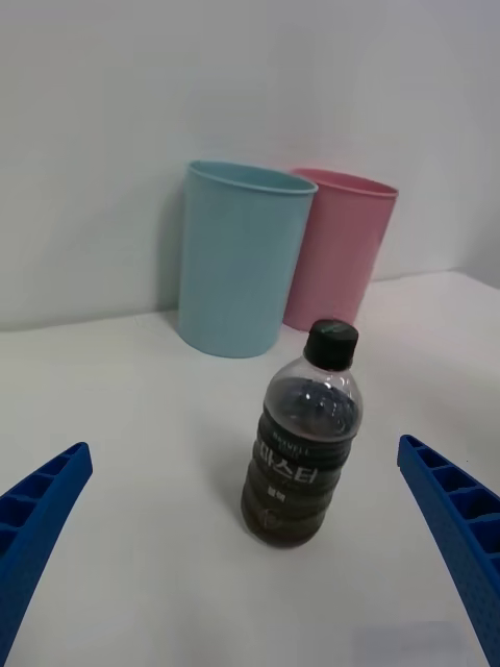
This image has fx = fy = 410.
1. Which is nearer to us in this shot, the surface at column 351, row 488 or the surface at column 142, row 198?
the surface at column 351, row 488
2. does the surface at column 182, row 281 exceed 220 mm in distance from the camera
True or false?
true
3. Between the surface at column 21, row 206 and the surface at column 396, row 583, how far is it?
525 mm
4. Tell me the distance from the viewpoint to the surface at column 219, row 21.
477 mm
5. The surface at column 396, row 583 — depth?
309 mm
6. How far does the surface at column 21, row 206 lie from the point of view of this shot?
465 mm
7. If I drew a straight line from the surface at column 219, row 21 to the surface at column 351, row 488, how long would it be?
538 mm
